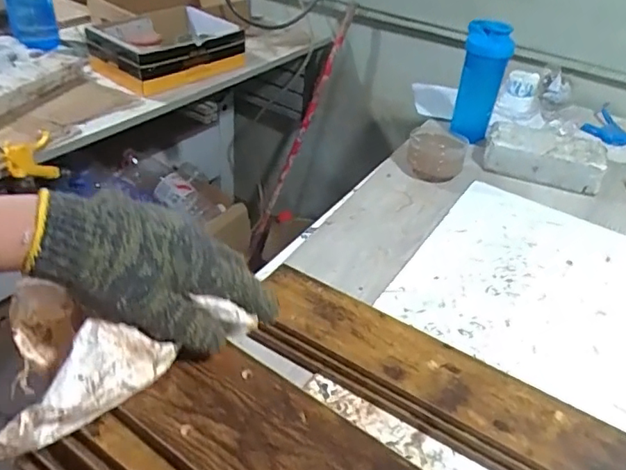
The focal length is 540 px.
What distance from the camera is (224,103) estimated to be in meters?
1.83

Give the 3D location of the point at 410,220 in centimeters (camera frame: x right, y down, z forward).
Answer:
(15.8, -2.4, 86.4)

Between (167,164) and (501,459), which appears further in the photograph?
(167,164)

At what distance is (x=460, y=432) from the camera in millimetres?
524

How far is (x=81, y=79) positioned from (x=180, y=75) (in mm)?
252

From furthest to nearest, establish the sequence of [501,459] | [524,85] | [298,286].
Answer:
[524,85] → [298,286] → [501,459]

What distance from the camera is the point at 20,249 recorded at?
31.3cm

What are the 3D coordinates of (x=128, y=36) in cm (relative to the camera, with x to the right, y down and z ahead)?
(-40.8, -43.9, 119.8)

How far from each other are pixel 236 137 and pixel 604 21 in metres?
1.25

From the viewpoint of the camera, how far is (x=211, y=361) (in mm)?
383

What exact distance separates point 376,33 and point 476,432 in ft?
4.09

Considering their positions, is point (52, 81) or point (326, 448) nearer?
point (326, 448)

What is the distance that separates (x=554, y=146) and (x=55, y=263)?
0.88 m

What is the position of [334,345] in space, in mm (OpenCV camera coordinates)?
(24, 120, 587)

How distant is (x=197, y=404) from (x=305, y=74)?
4.510 feet

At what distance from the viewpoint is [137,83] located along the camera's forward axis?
121.9 cm

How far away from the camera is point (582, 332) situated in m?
0.68

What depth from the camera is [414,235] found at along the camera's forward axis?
2.699 feet

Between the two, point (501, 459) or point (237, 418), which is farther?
point (501, 459)

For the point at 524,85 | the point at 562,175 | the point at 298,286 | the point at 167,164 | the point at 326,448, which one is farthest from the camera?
the point at 167,164

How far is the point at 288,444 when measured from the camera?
1.104ft

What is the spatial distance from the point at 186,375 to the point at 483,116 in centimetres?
87.2

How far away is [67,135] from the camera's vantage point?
1064mm
